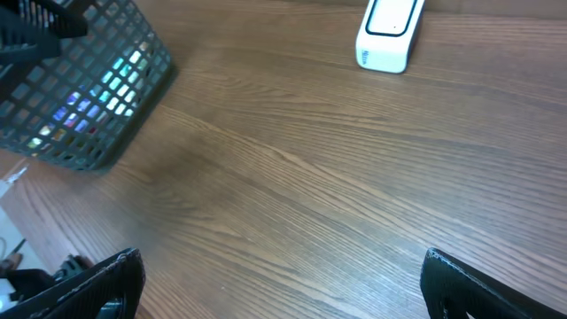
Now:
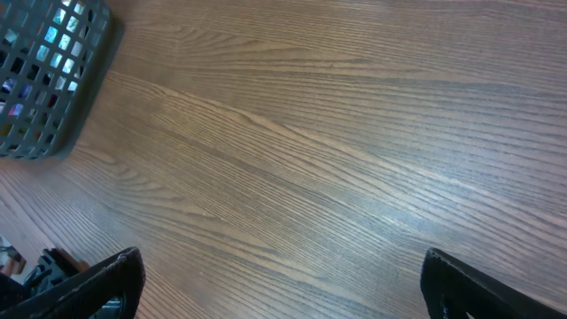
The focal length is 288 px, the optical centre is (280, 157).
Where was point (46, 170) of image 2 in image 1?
[83, 183]
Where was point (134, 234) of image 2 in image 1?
[161, 248]
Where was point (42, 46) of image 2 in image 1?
[116, 78]
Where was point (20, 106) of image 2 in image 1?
[85, 122]
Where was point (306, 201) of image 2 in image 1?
[327, 229]
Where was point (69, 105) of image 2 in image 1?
[122, 127]
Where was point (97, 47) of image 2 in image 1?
[155, 84]
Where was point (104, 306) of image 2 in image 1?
on the gripper
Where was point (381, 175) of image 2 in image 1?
[395, 211]
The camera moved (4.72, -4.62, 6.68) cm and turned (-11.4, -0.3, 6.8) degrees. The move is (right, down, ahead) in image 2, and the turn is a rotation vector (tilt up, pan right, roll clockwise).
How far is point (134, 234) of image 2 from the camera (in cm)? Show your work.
Match in image 1: (161, 248)
Lens distortion: small
With the camera's turn undone = (161, 248) rotated by (11.4, 0.3, -6.8) degrees = (176, 200)
Disparity in x = 176 - 134 = 42 px
Pixels from centre = 176 - 280 = -104 px
Depth = (focal length * move right - pixels from centre * move ahead) / disparity = (288 * 4.72 - (-104) * 6.68) / 42 = (1359.36 - (-694.72)) / 42 = 2054.08 / 42 = 48.9 cm
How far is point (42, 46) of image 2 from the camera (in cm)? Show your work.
Match in image 1: (116, 78)
Lens distortion: small
With the camera's turn undone = (116, 78) rotated by (11.4, 0.3, -6.8) degrees = (94, 35)
Disparity in x = 94 - 42 = 52 px
Pixels from centre = 94 - 280 = -186 px
Depth = (focal length * move right - pixels from centre * move ahead) / disparity = (288 * 4.72 - (-186) * 6.68) / 52 = (1359.36 - (-1242.48)) / 52 = 2601.84 / 52 = 50.0 cm
